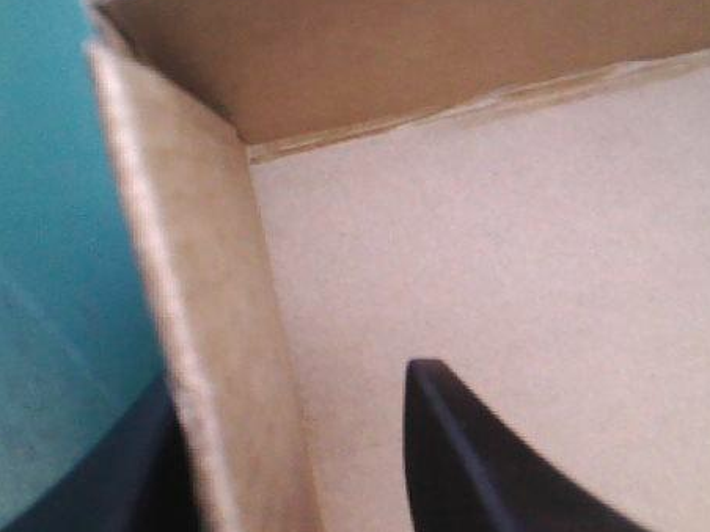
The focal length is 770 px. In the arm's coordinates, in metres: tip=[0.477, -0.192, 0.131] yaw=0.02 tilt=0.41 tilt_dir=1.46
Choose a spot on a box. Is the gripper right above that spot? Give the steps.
Box: at (476, 123)
Spot straight below the gripper: (287, 368)
Error right in the picture ≈ 0.044 m
Error up in the picture ≈ 0.054 m
Picture right, in the arm's axes = (cos(yaw), sin(yaw)) = (cos(0.02), sin(0.02)) = (1.000, 0.020)
Picture up, in the arm's axes = (-sin(yaw), cos(yaw)) = (-0.020, 1.000)
Move = error right × picture right + error up × picture up = 0.044 × (1.000, 0.020) + 0.054 × (-0.020, 1.000) = (0.043, 0.055) m
Target = tip + move = (0.477, -0.192) + (0.043, 0.055) = (0.520, -0.137) m
Length of the move = √(0.043² + 0.055²) = 0.070 m
Lined up (within 0.02 m)? 0.070 ≥ 0.02, so no
